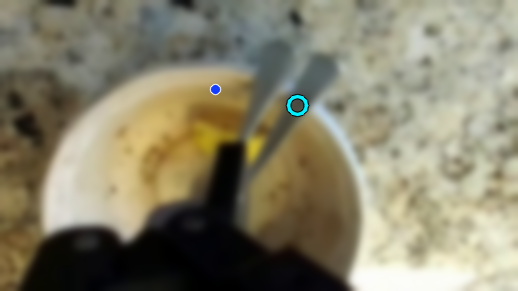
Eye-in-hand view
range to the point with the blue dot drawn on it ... 386 mm
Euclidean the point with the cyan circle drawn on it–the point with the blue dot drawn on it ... 59 mm
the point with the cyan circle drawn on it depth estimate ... 358 mm
